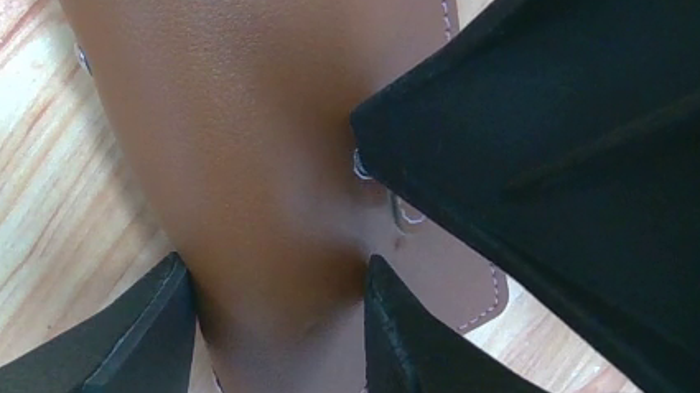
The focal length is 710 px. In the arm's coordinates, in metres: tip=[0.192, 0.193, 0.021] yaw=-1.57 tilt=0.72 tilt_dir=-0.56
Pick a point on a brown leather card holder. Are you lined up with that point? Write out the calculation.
Brown leather card holder: at (249, 18)
Spot straight below the gripper: (275, 271)
Gap right in the picture ≈ -0.010 m
Gap up in the picture ≈ 0.052 m
Picture right, in the arm's axes = (cos(yaw), sin(yaw)) = (cos(-1.57), sin(-1.57)) = (0.001, -1.000)
Picture up, in the arm's axes = (-sin(yaw), cos(yaw)) = (1.000, 0.001)
Move = gap right · picture right + gap up · picture up = -0.010 · (0.001, -1.000) + 0.052 · (1.000, 0.001) = (0.052, 0.010) m
New position = tip + move = (0.192, 0.193) + (0.052, 0.010) = (0.244, 0.203) m
Distance to move = √(0.052² + 0.010²) = 0.053 m
Lined up (within 0.02 m)? 0.053 ≥ 0.02, so no
